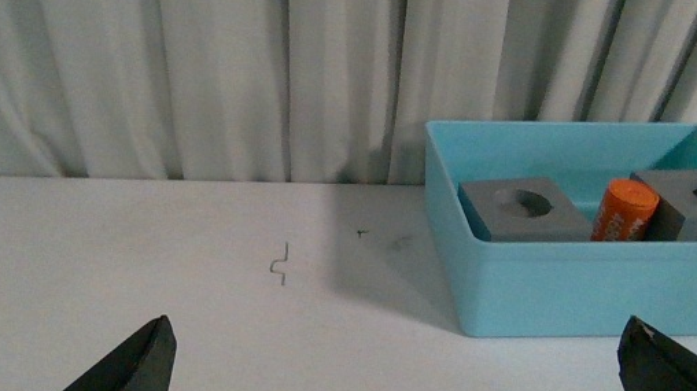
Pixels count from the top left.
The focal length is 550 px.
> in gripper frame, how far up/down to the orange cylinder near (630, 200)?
down: 161 mm
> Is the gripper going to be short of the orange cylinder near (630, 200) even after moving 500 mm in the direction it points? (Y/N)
N
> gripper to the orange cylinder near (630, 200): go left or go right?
right
